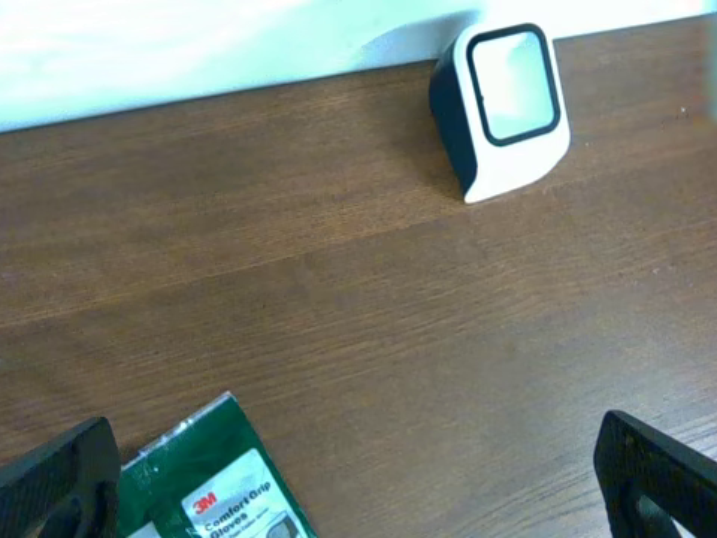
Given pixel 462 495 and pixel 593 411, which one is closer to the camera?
pixel 462 495

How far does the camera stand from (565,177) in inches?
18.04

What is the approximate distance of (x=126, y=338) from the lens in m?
0.358

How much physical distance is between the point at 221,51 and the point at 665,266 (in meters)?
0.438

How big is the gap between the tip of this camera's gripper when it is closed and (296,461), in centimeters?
29.2

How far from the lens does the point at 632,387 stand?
42.6 centimetres

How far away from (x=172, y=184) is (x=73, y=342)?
0.140m

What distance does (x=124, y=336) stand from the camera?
1.175 feet

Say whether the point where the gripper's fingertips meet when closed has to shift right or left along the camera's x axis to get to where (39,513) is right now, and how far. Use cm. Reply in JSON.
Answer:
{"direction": "left", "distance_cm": 4.8}

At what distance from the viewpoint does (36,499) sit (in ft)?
0.236

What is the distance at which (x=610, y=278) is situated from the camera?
445 mm

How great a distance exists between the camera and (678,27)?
52.7 cm

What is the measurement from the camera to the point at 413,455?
37.9 cm

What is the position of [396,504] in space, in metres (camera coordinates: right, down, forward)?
(0.029, 0.180, 0.369)

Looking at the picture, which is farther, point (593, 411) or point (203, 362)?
point (593, 411)

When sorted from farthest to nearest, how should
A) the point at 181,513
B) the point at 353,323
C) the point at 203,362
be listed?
the point at 353,323, the point at 203,362, the point at 181,513

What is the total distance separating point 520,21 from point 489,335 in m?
0.251

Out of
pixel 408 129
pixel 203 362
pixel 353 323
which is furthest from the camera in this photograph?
pixel 408 129

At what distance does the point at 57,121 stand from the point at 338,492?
14.26 inches

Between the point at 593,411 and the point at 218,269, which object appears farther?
the point at 593,411

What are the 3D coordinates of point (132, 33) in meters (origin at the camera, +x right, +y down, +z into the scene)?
(-0.151, -0.157, 0.321)

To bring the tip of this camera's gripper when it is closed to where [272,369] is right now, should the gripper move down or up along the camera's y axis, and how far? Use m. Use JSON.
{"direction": "down", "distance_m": 0.044}

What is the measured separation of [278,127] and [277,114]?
0.012 m

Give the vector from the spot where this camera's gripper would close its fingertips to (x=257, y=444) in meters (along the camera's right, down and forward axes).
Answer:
(-0.074, 0.096, 0.262)

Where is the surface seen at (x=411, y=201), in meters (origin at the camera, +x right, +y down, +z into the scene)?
(0.046, -0.059, 0.423)

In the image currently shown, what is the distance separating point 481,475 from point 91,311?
0.326m

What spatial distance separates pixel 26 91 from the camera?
343 millimetres
